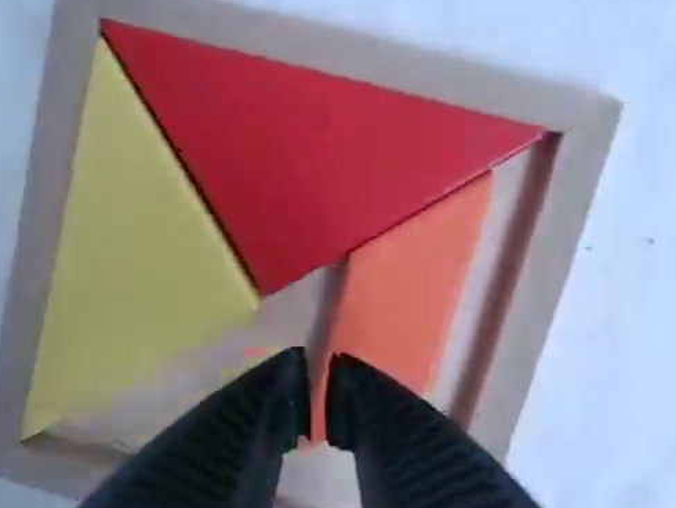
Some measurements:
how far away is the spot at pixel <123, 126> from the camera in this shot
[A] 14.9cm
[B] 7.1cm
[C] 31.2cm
[A]
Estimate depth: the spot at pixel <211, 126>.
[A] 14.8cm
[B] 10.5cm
[A]
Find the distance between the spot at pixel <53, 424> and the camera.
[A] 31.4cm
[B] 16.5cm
[B]
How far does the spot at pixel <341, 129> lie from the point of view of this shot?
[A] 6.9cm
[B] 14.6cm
[B]
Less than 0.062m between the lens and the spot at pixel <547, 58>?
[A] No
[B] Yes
[A]
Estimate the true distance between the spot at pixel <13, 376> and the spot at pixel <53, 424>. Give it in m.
0.017m.
